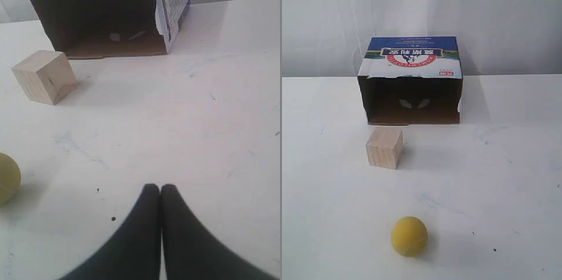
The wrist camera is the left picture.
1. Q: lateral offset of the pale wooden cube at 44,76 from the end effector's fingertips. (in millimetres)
Left: 163 mm
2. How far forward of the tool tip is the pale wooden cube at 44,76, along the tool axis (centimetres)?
33.6 cm
